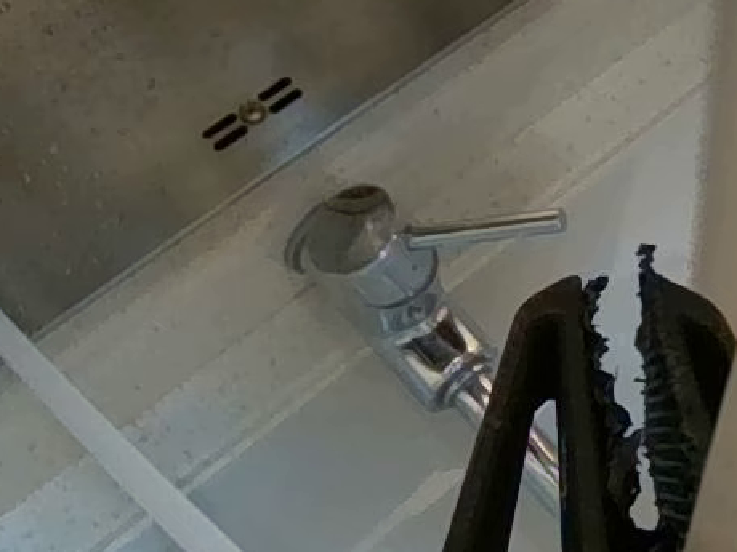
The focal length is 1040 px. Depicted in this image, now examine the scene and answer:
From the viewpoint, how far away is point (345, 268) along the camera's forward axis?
459mm

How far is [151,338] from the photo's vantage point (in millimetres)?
510

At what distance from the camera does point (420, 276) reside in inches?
18.47

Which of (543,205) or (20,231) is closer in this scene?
(20,231)

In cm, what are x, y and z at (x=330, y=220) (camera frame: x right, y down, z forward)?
(-1.6, -2.4, 47.2)

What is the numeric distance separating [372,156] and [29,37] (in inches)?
6.85

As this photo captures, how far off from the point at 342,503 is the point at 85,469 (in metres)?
0.131

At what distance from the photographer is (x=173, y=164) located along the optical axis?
51.2cm

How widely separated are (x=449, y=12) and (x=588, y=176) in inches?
5.23

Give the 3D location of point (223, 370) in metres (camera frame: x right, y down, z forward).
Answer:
(-0.074, 0.051, 0.553)

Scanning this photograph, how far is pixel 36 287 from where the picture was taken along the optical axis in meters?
0.491

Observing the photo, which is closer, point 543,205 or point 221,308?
point 221,308

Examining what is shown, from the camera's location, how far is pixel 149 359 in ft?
1.697

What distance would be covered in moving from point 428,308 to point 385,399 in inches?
3.13

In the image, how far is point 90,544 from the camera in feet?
1.755

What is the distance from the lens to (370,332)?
49.9cm

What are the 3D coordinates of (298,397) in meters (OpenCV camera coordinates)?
(-0.036, 0.065, 0.553)

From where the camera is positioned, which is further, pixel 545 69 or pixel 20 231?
pixel 545 69

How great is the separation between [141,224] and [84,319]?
0.169 feet

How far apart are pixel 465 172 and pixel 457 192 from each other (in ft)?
0.043

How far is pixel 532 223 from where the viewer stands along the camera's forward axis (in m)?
0.429
